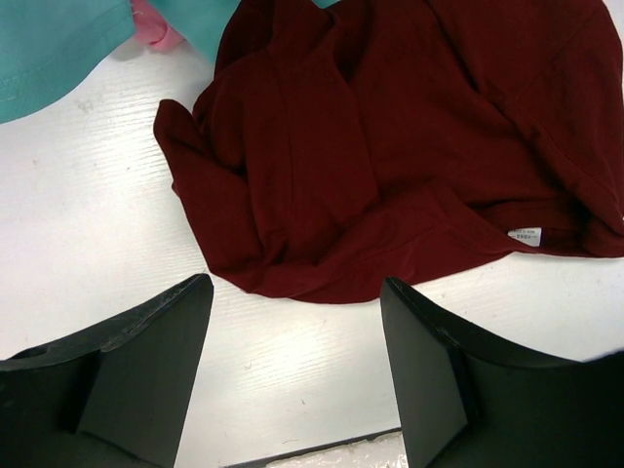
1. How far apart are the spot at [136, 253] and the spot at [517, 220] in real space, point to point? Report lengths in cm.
32.1 centimetres.
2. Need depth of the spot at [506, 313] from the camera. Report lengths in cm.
33.3 centimetres.
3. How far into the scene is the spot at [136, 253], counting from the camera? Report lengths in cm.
31.9 centimetres.
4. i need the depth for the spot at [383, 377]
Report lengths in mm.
333 millimetres.
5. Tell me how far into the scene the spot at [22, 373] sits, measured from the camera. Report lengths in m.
0.053 metres.
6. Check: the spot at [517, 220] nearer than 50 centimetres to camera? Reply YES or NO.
YES.
